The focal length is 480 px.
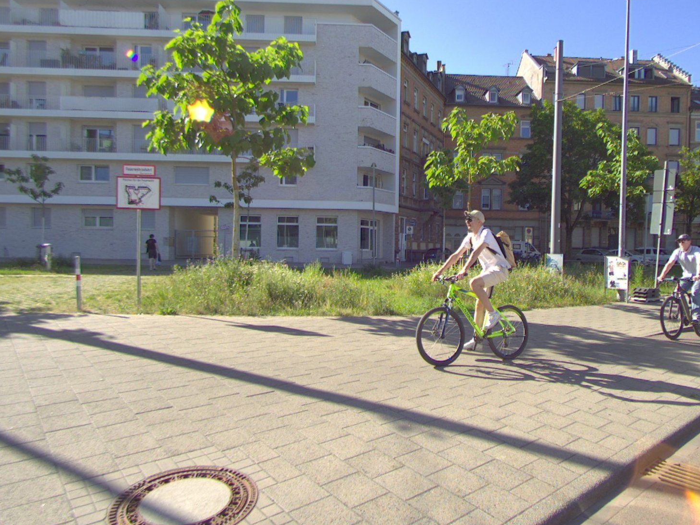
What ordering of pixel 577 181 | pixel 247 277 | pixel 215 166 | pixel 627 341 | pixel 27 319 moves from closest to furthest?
1. pixel 627 341
2. pixel 27 319
3. pixel 247 277
4. pixel 577 181
5. pixel 215 166

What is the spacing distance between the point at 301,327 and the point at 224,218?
28812 mm

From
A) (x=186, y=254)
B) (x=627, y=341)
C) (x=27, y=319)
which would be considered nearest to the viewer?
(x=627, y=341)

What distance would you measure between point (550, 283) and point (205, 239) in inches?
1378

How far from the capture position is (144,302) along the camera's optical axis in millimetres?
9421

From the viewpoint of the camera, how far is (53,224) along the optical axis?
35.4 m

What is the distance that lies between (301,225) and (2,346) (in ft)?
94.9

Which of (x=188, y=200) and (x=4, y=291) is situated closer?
(x=4, y=291)

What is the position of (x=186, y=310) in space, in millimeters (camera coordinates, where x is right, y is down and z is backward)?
(-2987, 852, -8994)

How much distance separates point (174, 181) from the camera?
3461cm

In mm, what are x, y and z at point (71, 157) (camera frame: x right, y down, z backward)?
(-19177, -6996, -34168)

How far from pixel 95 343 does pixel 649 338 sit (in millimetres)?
8284

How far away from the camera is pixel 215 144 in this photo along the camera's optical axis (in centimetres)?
966

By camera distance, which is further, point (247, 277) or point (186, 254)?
point (186, 254)

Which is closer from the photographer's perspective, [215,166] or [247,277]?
[247,277]

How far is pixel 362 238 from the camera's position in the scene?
39.6 m

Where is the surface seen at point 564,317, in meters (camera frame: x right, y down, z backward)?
(4.32, 1.07, -9.39)

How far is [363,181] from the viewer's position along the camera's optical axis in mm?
35561

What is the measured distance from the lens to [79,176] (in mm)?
34951

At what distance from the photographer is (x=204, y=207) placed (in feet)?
122

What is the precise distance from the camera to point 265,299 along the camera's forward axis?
974 centimetres

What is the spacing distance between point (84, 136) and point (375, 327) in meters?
34.2

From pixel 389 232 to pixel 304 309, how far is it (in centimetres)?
2881
